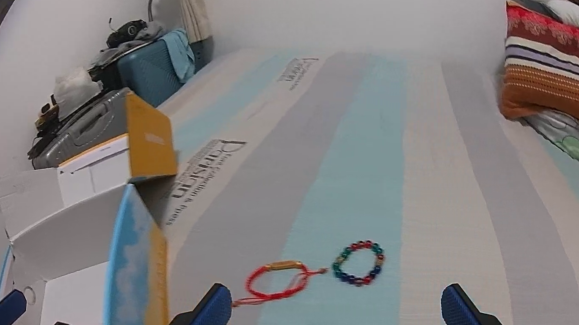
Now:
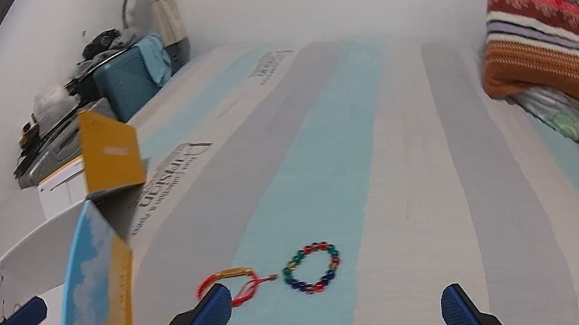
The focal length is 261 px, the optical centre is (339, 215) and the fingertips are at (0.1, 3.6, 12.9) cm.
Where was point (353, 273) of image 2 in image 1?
[397, 269]
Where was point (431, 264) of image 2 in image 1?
[464, 266]
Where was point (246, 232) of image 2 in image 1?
[293, 228]
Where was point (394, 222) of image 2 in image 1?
[429, 227]
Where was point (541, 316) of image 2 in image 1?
[550, 316]
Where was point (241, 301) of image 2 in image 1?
[292, 292]
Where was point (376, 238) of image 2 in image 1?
[414, 240]
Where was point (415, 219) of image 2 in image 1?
[447, 225]
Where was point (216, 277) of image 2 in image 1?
[265, 269]
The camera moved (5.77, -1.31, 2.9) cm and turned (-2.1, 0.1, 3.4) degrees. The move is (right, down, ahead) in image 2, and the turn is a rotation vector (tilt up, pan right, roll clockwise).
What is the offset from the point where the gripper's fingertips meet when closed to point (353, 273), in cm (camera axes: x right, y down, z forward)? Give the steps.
In image 1: (397, 269)
Lens distortion: small
Without the rotation = (397, 269) rotated by (2.1, -0.1, -3.4) degrees = (399, 256)
Disparity in x = 399 − 353 = 46 px
Pixels from centre = 399 − 339 = 60 px
Depth = (focal length × move right − pixels from centre × move ahead) / disparity = (261 × 5.77 − 60 × 2.9) / 46 = (1505.97 − 174) / 46 = 1331.97 / 46 = 29.0 cm
Right of the camera = (x − centre x) × depth / focal length = (353 − 339) × 29.0 / 261 = 1.6 cm
Down from the camera = (y − centre y) × depth / focal length = (273 − 215) × 29.0 / 261 = 6.4 cm
Offset = (right, down, depth) − fingertips = (1.6, 6.4, 29.0) − (0.1, 3.6, 12.9) = (1.5, 2.8, 16.1) cm
Is that point where the fingertips would close? no
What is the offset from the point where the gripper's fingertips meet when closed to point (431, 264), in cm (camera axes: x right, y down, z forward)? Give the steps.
In image 1: (464, 266)
Lens distortion: too large to triangulate
Depth by eye ≈ 28.6 cm
Right of the camera ≈ 10.7 cm
Down from the camera ≈ 5.7 cm
Offset = (right, down, depth) − fingertips = (10.7, 5.7, 28.6) − (0.1, 3.6, 12.9) = (10.6, 2.1, 15.7) cm
Is that point where the fingertips would close? no
